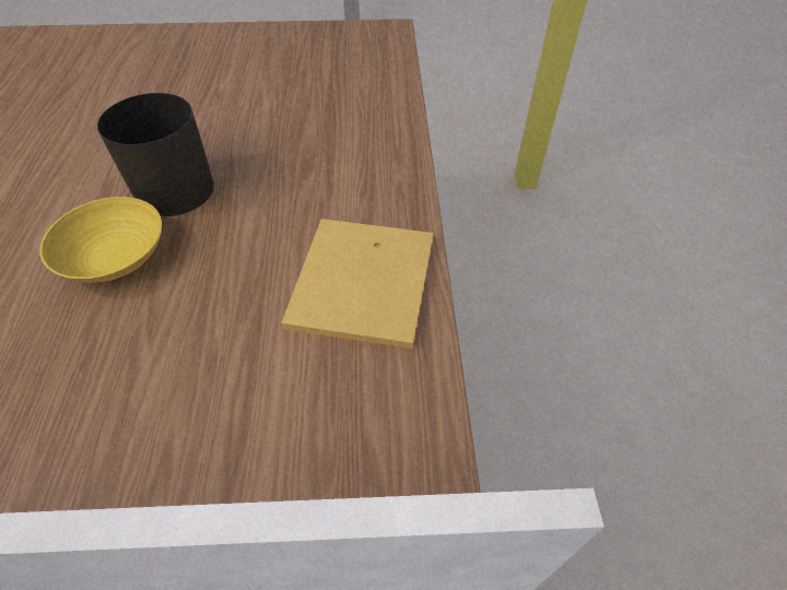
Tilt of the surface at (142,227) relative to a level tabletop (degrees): 39°
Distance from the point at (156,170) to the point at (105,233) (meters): 0.13 m
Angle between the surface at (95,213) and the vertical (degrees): 33°
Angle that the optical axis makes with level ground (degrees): 51°
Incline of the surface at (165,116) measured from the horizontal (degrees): 89°
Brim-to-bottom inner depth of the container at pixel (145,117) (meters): 0.13 m
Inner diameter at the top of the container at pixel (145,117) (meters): 0.13 m
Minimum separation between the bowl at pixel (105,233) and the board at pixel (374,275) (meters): 0.20 m
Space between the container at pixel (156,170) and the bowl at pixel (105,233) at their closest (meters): 0.01 m
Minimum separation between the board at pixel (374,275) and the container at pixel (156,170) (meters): 0.20 m
